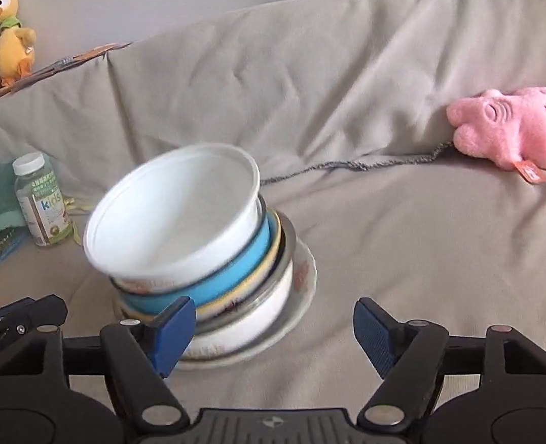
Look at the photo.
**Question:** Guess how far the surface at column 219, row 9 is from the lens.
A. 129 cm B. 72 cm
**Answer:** B. 72 cm

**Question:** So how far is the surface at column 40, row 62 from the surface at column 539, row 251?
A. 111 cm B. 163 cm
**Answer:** A. 111 cm

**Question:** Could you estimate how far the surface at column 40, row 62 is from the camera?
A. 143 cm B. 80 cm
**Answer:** B. 80 cm

